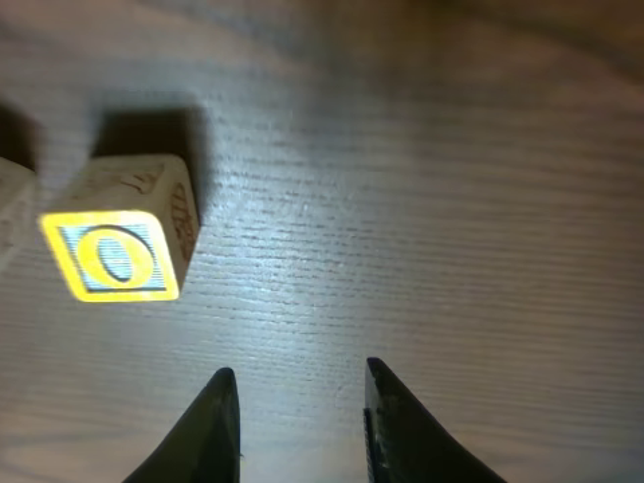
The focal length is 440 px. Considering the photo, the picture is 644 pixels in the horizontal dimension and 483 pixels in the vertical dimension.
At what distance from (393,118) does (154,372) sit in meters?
0.14

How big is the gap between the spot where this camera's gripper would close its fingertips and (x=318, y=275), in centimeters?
6.2

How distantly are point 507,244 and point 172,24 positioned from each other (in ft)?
0.39

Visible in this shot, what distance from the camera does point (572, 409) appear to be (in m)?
0.20

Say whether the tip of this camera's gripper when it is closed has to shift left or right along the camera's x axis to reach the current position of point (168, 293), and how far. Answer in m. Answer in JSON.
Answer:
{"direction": "left", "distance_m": 0.034}

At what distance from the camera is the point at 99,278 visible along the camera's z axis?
4.33 inches

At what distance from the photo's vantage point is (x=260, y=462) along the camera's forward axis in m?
0.23

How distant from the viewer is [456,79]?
115 mm

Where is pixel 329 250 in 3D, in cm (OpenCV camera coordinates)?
(0.2, 0.3, 14.6)

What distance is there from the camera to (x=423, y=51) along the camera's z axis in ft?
0.36

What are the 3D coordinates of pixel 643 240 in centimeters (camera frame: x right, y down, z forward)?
(10.4, 0.0, 14.9)

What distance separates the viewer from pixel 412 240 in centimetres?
14.5

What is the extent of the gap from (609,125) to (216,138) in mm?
108

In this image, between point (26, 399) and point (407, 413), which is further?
point (26, 399)

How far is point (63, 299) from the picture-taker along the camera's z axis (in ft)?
0.51

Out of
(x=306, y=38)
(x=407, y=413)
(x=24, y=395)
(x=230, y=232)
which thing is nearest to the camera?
(x=407, y=413)

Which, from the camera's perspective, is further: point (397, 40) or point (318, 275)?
point (318, 275)

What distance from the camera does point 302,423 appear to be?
208 millimetres

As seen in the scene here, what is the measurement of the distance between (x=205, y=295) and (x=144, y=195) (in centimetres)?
6.0

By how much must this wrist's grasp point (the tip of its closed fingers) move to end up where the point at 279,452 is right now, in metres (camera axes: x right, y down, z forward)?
(-0.014, 0.075, 0.129)

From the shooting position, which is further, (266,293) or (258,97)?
(266,293)

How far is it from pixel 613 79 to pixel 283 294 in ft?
0.38

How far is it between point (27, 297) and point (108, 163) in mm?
75

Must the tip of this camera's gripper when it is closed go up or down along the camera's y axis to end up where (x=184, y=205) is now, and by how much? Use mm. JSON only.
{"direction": "up", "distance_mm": 44}

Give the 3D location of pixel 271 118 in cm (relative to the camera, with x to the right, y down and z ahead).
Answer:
(-1.4, -3.4, 11.8)

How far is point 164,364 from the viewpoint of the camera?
179mm

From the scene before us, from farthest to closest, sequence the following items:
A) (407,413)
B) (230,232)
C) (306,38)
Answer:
(230,232) → (306,38) → (407,413)
